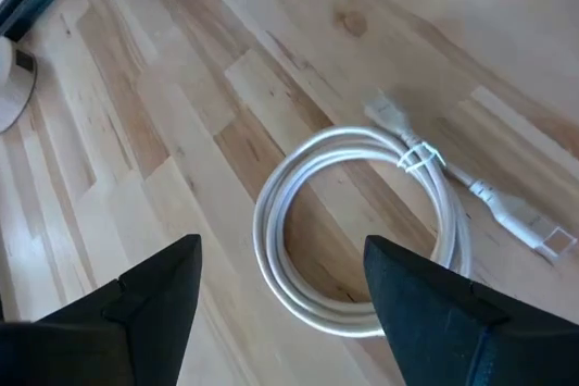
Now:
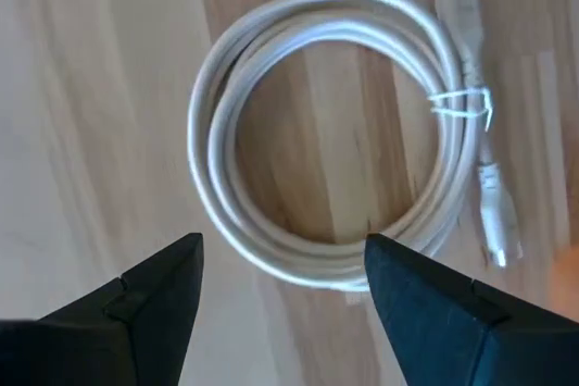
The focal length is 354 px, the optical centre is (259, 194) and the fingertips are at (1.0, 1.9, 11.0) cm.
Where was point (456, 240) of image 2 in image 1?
[500, 256]
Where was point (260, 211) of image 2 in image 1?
[316, 291]
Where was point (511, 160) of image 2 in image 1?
[505, 170]
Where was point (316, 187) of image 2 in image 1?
[355, 261]
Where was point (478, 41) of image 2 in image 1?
[403, 119]
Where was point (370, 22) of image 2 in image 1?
[338, 147]
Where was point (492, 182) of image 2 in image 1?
[486, 194]
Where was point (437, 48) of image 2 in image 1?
[377, 138]
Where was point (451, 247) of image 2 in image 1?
[498, 265]
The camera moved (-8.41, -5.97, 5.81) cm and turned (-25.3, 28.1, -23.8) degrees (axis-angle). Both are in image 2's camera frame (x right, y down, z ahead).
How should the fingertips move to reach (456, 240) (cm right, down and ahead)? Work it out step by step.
Same point in image 1: (500, 256)
Lens distortion: small
Corrected for the turn = (500, 256) rotated by (25.3, -28.1, 23.8) degrees = (291, 145)
Parallax in x = 291 − 456 = -165 px
Pixels from centre = 291 − 259 = 32 px
Depth = (focal length × move right − pixels from centre × move ahead) / parallax = (354 × (-8.41) − 32 × 5.81) / (-165) = (-2977.14 − 185.92) / (-165) = -3163.06 / (-165) = 19.2 cm
Right of the camera = (x − centre x) × depth / focal length = (456 − 259) × 19.2 / 354 = 10.7 cm
Down from the camera = (y − centre y) × depth / focal length = (240 − 194) × 19.2 / 354 = 2.5 cm
From the fingertips = (right, down, depth) − fingertips = (10.7, 2.5, 19.2) − (1.0, 1.9, 11.0) = (9.7, 0.6, 8.2) cm
Would closing now pinch that exact spot? no
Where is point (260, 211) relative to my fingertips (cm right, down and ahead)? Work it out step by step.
Same point in image 1: (316, 291)
Lens distortion: small
Corrected for the turn = (316, 291) rotated by (25.3, -28.1, 23.8) degrees = (128, 111)
Parallax in x = 128 − 260 = -132 px
Pixels from centre = 128 − 259 = -131 px
Depth = (focal length × move right − pixels from centre × move ahead) / parallax = (354 × (-8.41) − (-131) × 5.81) / (-132) = (-2977.14 − (-761.11)) / (-132) = -2216.03 / (-132) = 16.8 cm
Right of the camera = (x − centre x) × depth / focal length = (260 − 259) × 16.8 / 354 = 0.0 cm
Down from the camera = (y − centre y) × depth / focal length = (211 − 194) × 16.8 / 354 = 0.8 cm
From the fingertips = (right, down, depth) − fingertips = (0.0, 0.8, 16.8) − (1.0, 1.9, 11.0) = (-1.0, -1.1, 5.8) cm
Would closing now pinch that exact spot? no
